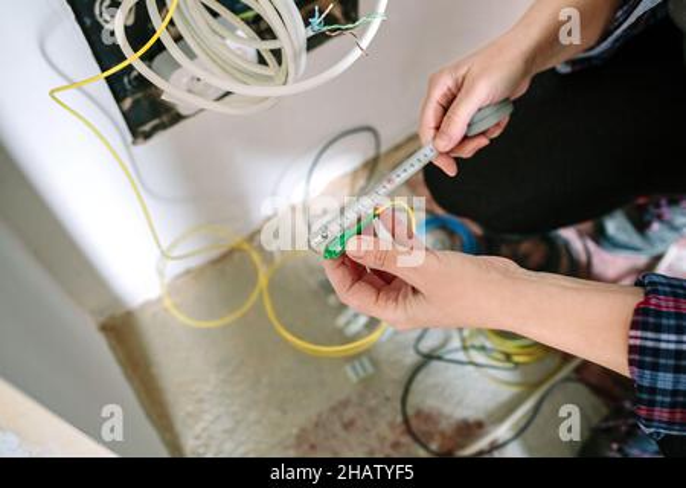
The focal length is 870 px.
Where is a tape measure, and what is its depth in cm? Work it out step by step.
Position in the image: (397, 177)
Edge pixels: (313, 249), (509, 101)
Span in pixels = √((509 - 313)² + (249 - 101)²) = 246 px
Actual span ≈ 21.0 cm
Distance = focal length × actual span / span in pixels = 870 × 21.0 / 246 = 74.3 cm
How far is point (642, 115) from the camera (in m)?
0.86
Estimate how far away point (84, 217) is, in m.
0.85
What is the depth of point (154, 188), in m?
0.87
